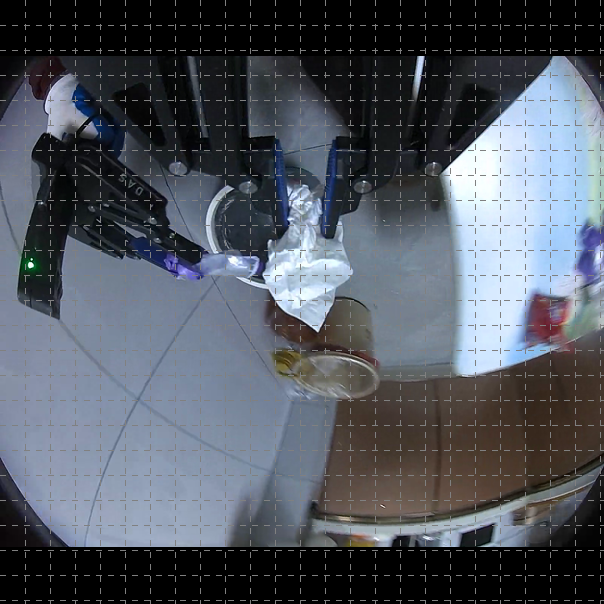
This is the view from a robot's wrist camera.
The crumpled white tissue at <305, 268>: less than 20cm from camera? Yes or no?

Yes

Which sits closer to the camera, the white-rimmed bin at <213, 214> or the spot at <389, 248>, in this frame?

The white-rimmed bin at <213, 214>

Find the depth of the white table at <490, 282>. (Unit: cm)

17.3cm

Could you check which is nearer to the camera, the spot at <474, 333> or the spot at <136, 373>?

The spot at <474, 333>

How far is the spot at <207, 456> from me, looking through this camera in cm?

37.5cm

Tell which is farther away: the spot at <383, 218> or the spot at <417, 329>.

The spot at <417, 329>

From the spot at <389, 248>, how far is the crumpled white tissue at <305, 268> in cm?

61.8cm

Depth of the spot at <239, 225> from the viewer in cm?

52.4cm

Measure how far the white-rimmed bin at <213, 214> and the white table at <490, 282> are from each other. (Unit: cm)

46.0cm

